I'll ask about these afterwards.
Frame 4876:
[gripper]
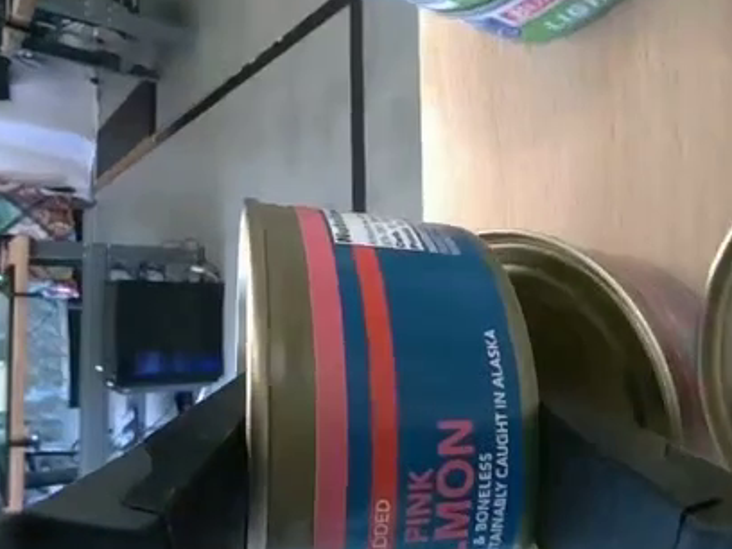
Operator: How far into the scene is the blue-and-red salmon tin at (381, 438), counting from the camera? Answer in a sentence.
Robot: Its depth is about 80 mm.
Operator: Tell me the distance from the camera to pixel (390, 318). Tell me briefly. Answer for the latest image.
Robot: Depth: 86 mm.
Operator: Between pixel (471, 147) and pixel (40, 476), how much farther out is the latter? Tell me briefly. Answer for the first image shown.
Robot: 2609 mm more distance.
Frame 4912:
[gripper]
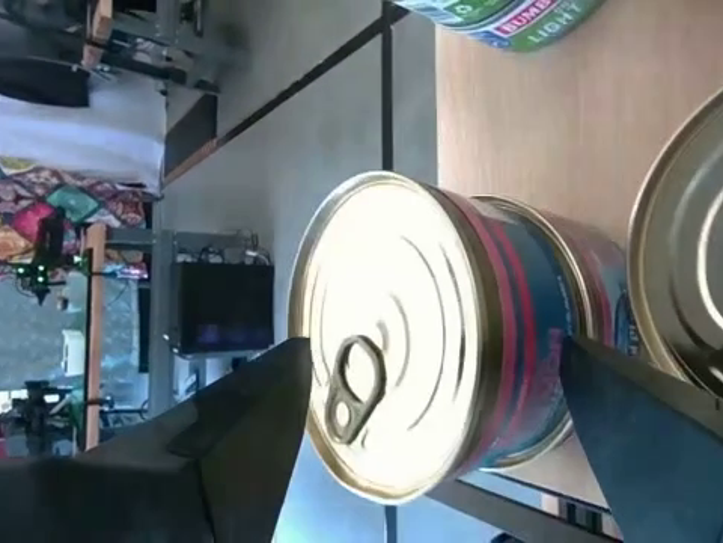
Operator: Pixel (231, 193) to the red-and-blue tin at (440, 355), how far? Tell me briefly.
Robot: ~3394 mm
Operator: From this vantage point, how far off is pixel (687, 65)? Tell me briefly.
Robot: 140 mm, roughly.
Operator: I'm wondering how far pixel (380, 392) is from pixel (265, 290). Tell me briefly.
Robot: Close to 2674 mm.
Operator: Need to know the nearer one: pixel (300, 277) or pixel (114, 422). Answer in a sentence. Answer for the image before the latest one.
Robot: That's pixel (300, 277).
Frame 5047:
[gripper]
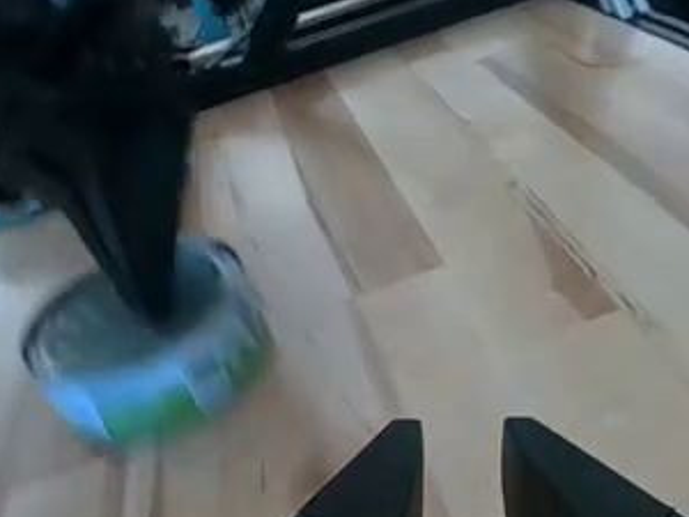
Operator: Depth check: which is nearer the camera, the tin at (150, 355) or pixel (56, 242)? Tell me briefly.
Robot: Going with the tin at (150, 355).
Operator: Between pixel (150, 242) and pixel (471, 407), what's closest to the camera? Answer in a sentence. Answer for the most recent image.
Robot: Pixel (471, 407) is the nearer one.
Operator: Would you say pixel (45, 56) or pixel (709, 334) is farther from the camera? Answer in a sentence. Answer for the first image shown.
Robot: It would be pixel (45, 56).
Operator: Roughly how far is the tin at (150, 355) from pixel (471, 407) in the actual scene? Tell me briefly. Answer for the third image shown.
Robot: About 115 mm apart.
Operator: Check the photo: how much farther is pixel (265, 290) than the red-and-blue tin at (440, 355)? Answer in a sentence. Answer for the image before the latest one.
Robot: Pixel (265, 290) sits 2635 mm further back.
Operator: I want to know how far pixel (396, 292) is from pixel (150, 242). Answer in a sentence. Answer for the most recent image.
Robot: That's roughly 95 mm.
